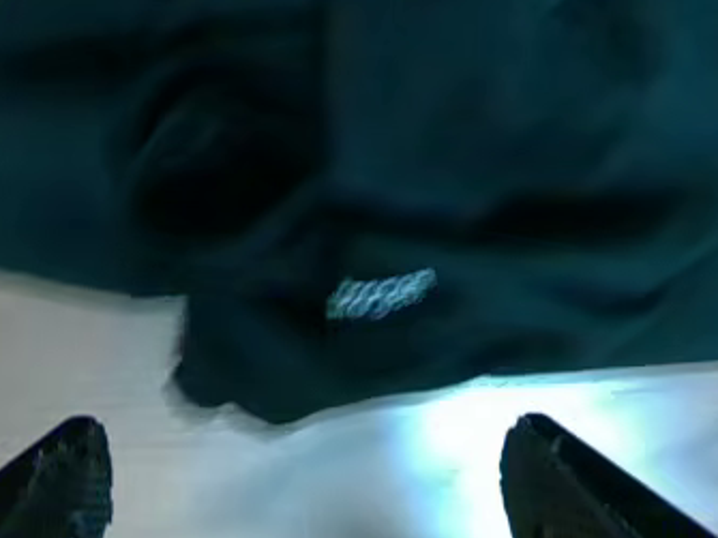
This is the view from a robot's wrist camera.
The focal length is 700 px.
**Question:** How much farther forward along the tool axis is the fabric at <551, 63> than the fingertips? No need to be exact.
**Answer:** approx. 6 inches

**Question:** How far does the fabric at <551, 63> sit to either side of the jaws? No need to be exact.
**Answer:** 3 inches to the right

